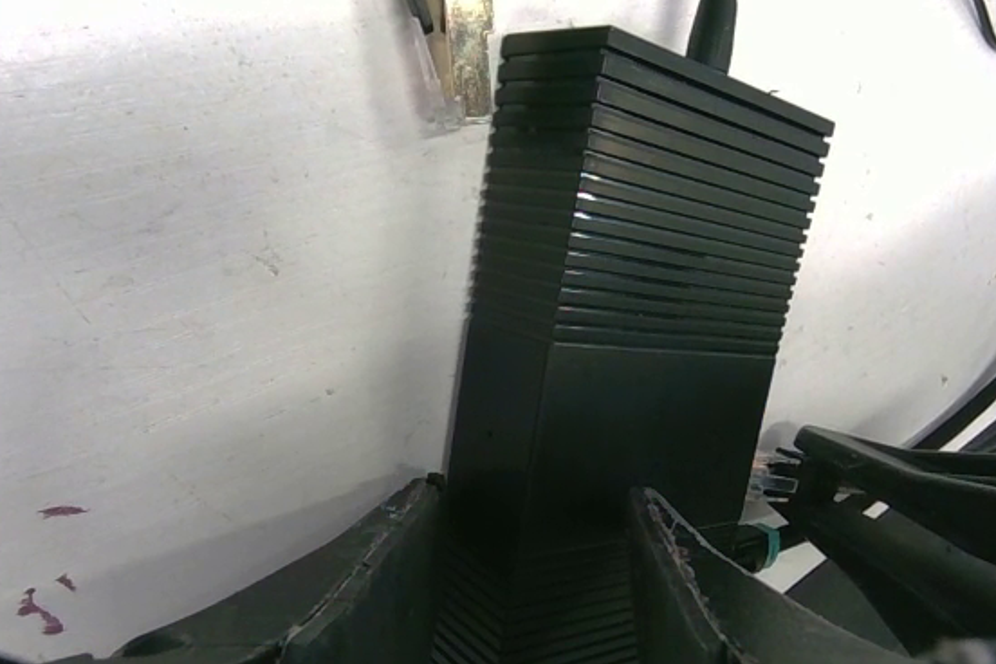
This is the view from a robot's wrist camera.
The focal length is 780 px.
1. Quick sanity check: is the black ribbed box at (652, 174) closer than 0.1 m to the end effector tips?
yes
